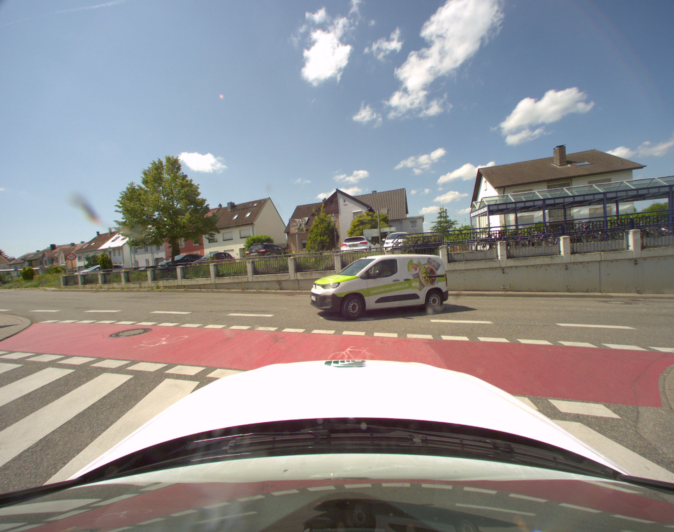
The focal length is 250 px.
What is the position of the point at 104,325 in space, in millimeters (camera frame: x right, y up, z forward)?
(-6272, -1597, 6656)

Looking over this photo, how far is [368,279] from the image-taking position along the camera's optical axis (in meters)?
7.23

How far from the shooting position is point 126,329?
20.4 ft

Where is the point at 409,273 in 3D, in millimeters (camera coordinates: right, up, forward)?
(2065, -260, 7644)

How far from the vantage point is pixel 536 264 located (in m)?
11.3

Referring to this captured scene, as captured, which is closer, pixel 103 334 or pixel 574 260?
pixel 103 334

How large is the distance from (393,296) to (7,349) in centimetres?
838

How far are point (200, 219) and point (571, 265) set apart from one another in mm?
24338

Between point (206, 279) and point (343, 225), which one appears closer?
point (206, 279)

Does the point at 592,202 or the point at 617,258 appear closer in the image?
the point at 617,258

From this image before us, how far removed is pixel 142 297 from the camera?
44.1 feet

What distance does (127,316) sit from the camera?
7902 mm

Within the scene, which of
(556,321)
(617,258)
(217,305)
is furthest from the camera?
(617,258)

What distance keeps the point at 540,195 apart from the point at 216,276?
18780 mm

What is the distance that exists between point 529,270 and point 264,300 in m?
11.9

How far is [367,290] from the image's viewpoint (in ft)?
23.4

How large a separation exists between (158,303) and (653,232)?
23922 mm

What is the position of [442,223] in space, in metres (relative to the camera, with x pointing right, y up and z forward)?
(20.73, 8.45, 52.01)

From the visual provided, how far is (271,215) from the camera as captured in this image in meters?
44.2

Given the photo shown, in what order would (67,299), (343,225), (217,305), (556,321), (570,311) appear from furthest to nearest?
(343,225), (67,299), (217,305), (570,311), (556,321)

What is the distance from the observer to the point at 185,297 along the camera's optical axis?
41.9ft

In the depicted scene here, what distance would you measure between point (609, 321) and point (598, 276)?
244 inches

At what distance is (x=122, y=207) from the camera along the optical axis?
16090mm
